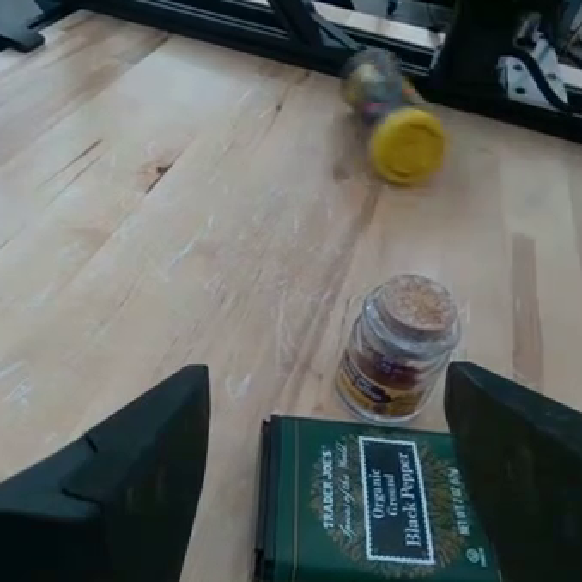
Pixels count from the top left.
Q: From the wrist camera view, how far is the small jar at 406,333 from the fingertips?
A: About 10.6 cm straight-line.
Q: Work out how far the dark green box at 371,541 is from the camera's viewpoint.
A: 17.1 cm from the camera.
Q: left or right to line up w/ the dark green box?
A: Right!
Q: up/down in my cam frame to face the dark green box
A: That's a move down.
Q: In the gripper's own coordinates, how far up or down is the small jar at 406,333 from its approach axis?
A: It's 3.0 cm down in the gripper's frame.
